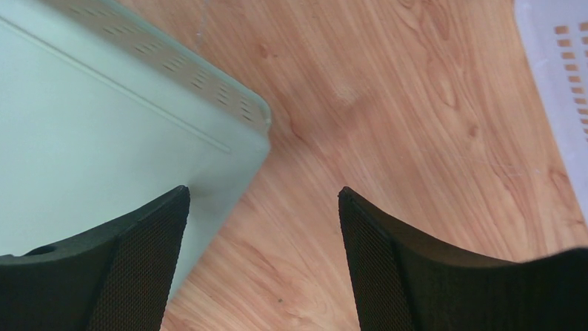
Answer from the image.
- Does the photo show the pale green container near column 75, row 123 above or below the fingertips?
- Above
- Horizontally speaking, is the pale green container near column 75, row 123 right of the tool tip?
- Nope
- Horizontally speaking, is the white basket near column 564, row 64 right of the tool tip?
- Yep
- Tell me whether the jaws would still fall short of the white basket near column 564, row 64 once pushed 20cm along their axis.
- Nope
